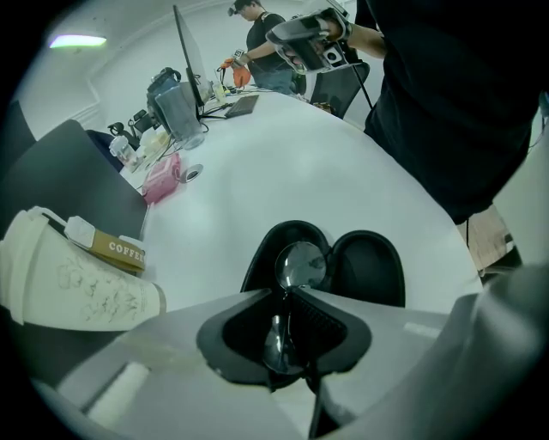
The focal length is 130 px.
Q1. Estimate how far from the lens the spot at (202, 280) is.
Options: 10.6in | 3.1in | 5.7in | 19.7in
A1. 5.7in

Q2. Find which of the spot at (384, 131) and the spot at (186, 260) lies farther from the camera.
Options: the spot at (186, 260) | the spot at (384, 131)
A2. the spot at (384, 131)

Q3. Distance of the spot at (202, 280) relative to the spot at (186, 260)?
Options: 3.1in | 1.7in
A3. 1.7in

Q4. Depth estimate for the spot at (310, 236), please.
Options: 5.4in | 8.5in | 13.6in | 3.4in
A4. 5.4in

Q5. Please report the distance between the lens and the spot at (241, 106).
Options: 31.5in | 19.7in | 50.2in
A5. 19.7in

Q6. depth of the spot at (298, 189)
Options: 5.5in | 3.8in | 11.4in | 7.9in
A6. 7.9in

